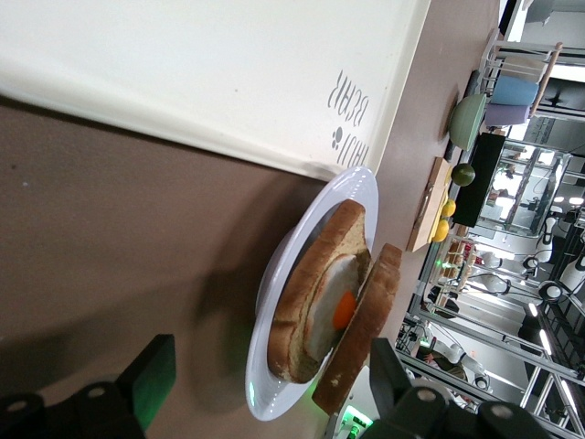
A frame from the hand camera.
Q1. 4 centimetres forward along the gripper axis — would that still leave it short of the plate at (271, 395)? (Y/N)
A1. Y.

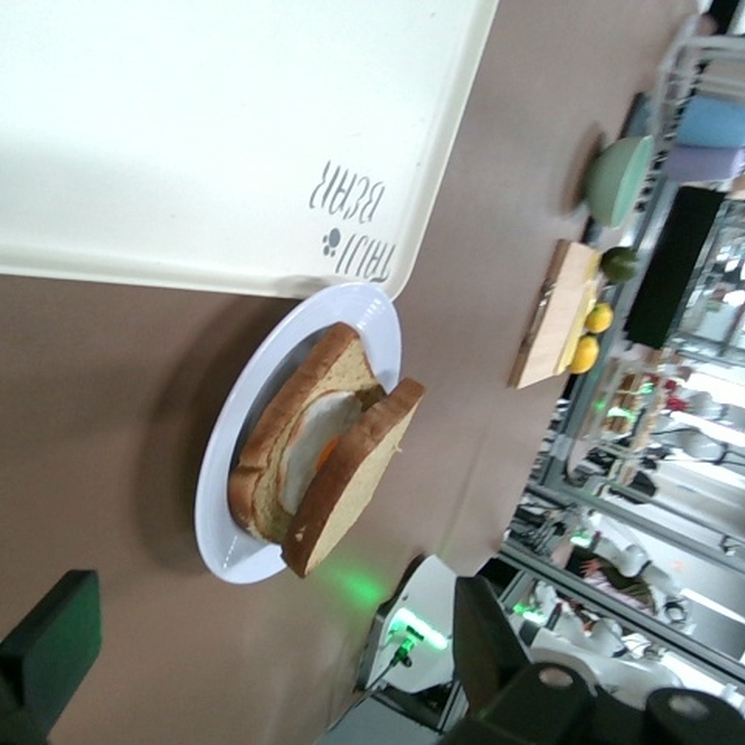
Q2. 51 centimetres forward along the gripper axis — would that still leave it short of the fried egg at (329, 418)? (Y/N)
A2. N.

